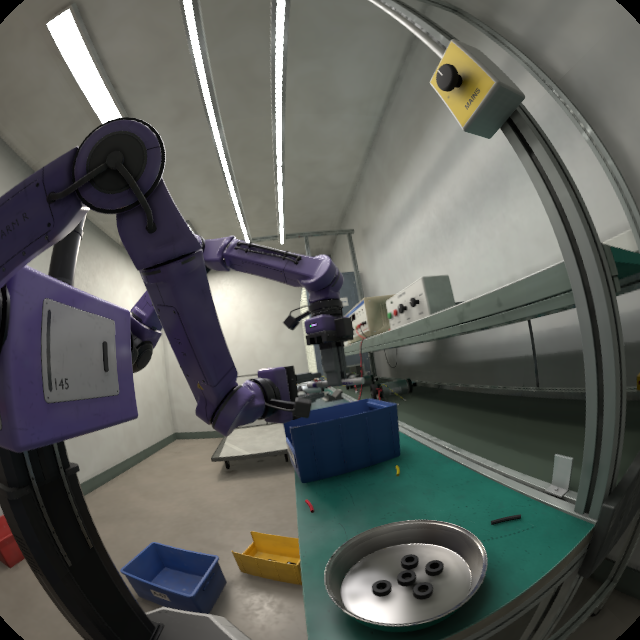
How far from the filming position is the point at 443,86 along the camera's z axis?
0.20 metres

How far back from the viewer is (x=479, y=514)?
233mm

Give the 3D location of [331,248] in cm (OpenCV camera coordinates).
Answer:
(18.5, -114.9, 411.4)

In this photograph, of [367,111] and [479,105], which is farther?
[367,111]

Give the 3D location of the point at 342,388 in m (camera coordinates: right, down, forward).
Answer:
(0.178, 0.543, 2.029)

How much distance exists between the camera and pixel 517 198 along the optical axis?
724 millimetres

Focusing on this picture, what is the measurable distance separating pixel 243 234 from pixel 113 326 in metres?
2.01

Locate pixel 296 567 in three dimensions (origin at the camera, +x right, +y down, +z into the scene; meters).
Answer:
(-0.099, 1.039, 0.753)

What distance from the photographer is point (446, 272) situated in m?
1.31

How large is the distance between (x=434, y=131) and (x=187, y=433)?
15.353 feet

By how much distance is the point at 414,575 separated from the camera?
15.1 cm

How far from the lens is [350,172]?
229.4cm

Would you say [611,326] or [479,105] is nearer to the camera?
[611,326]

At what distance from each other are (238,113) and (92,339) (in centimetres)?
184.1

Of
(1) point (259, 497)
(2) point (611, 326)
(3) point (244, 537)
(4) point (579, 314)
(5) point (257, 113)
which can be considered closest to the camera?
(2) point (611, 326)

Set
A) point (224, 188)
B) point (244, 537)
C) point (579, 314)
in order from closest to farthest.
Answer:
point (579, 314), point (244, 537), point (224, 188)

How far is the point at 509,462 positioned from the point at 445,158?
136.2 cm

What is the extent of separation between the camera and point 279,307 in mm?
4101

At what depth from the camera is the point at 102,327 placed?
0.37m

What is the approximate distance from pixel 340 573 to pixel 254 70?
2.04 metres

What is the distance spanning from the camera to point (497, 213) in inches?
33.57

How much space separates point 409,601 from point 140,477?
116.84 inches
